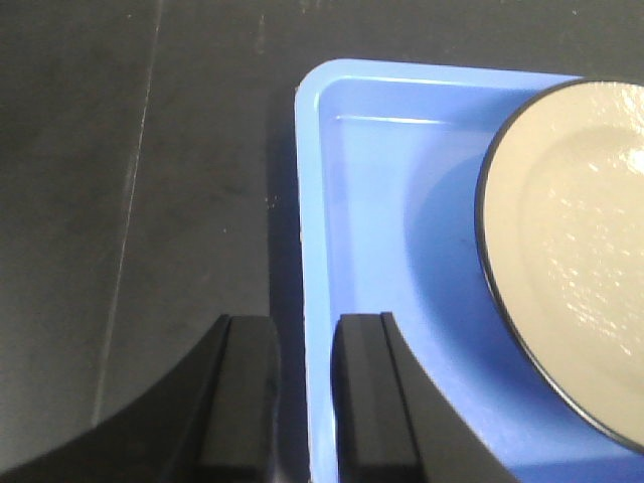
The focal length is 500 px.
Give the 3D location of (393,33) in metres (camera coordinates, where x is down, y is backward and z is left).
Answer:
(-0.143, -0.380, -0.064)

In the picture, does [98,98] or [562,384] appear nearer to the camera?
[562,384]

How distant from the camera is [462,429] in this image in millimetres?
73

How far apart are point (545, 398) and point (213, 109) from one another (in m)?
0.278

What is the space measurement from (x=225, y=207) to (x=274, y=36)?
137mm

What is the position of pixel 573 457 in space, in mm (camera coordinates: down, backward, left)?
(138, -289, -153)

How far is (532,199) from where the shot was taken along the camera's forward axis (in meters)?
0.301

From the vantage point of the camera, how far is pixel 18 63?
316mm

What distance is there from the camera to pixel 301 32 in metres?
0.365

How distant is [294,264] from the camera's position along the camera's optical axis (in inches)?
11.94

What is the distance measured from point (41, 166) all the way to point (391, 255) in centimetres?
22.1

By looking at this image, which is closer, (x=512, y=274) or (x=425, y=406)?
(x=425, y=406)

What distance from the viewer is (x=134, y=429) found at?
2.75 inches

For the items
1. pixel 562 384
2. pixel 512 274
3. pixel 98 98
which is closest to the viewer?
pixel 562 384

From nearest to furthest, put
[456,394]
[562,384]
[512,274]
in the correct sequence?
1. [562,384]
2. [512,274]
3. [456,394]

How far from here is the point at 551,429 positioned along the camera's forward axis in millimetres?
295

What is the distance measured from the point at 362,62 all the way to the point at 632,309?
22.5 centimetres

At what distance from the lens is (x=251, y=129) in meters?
0.331

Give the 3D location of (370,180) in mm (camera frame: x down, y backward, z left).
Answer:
(-27, -333, -41)

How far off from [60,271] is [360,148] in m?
0.202

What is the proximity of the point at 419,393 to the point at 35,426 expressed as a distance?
0.807ft

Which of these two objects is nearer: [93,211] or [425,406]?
[425,406]

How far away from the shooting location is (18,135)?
301 millimetres
